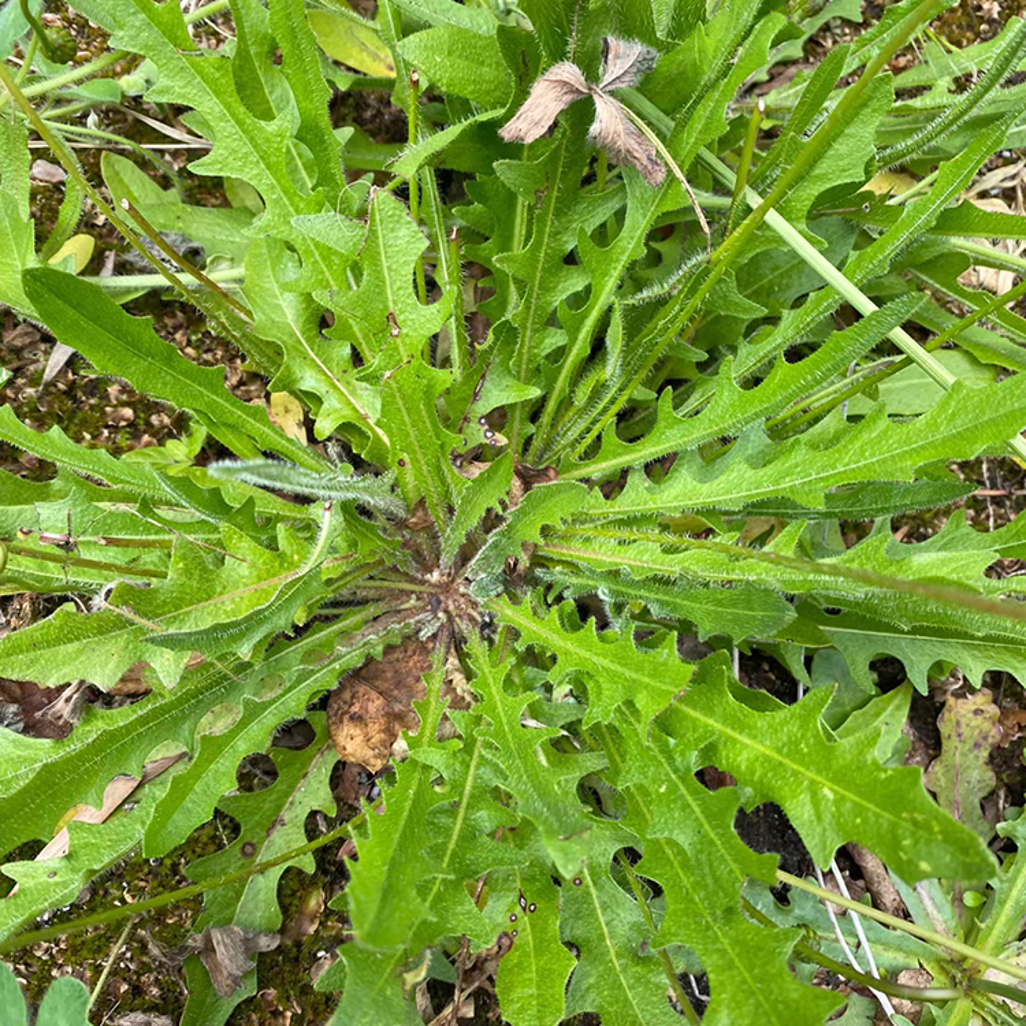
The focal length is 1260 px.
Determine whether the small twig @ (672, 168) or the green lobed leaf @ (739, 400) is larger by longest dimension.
The green lobed leaf

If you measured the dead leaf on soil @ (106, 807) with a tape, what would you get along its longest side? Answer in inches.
Approximately 2.2 inches

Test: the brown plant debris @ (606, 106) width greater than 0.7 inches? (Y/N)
Y

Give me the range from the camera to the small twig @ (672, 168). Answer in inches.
Approximately 11.2 inches

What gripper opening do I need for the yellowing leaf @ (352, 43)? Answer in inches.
Approximately 0.5 inches

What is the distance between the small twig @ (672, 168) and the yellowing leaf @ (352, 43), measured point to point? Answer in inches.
Approximately 4.2 inches

